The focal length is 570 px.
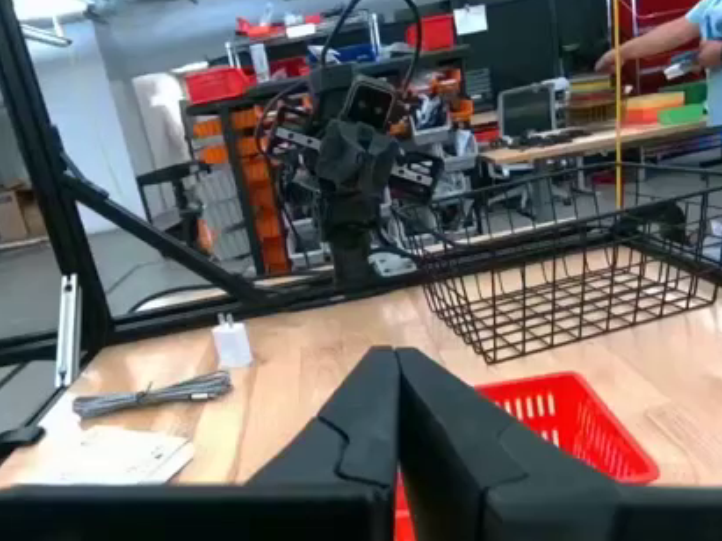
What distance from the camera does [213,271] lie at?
2.469 ft

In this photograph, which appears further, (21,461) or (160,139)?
(160,139)

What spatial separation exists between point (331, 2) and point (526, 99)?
2.223m

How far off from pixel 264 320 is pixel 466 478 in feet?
2.321

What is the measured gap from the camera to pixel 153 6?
466.0 centimetres

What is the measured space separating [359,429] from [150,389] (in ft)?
1.950

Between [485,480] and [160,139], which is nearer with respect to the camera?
[485,480]

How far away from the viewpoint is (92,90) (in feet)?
15.360

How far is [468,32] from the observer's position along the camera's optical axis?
4.281 m

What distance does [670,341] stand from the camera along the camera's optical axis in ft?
1.682

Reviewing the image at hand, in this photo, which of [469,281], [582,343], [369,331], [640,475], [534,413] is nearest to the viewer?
[640,475]

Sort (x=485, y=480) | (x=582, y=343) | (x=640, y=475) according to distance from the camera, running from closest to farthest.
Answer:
1. (x=485, y=480)
2. (x=640, y=475)
3. (x=582, y=343)

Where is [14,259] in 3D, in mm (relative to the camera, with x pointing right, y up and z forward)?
(-2993, 99, 4780)

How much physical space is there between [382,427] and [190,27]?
5.290 m

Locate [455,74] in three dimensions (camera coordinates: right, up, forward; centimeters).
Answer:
(38.7, 80.4, 235.9)

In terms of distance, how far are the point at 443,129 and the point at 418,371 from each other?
2.337 meters

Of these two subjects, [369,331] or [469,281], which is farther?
[469,281]

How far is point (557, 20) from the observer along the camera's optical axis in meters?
4.314

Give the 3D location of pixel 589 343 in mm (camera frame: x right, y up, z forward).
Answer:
(211, -68, 537)

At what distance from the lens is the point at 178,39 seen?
15.514 feet

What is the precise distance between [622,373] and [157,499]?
505 mm

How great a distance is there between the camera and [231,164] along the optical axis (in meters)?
2.787

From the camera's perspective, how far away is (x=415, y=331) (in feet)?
2.091
